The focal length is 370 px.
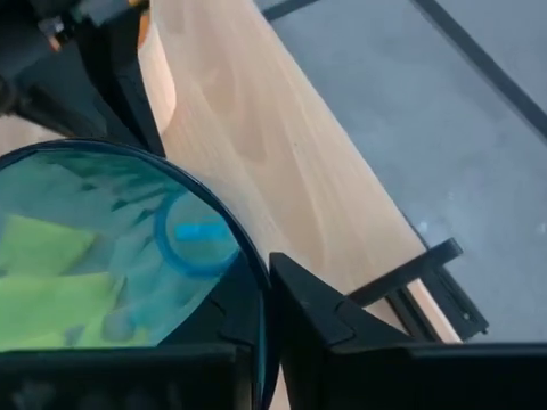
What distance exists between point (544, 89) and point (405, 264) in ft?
5.198

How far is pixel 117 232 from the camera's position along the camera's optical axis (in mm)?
126

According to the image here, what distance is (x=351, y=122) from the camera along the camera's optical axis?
4.580 ft

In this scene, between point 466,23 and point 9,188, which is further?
point 466,23

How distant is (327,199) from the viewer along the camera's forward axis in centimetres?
27.1

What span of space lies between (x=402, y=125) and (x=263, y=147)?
1231mm

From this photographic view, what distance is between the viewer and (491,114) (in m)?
1.417

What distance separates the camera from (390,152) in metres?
1.361

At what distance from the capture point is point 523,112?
142.3cm

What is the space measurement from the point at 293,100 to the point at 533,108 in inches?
58.36

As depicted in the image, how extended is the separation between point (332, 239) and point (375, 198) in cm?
4.4

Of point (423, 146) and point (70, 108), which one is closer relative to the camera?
point (70, 108)

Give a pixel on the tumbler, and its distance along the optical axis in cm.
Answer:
(84,269), 12.4 cm

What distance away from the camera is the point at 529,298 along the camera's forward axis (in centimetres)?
121.2

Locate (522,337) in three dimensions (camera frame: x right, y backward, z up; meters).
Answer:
(0.738, -1.175, -0.396)

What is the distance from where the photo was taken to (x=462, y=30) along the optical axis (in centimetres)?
153.6

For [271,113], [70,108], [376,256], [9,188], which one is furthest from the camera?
[271,113]

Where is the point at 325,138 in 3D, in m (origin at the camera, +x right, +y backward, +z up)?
(0.039, -0.287, 0.051)
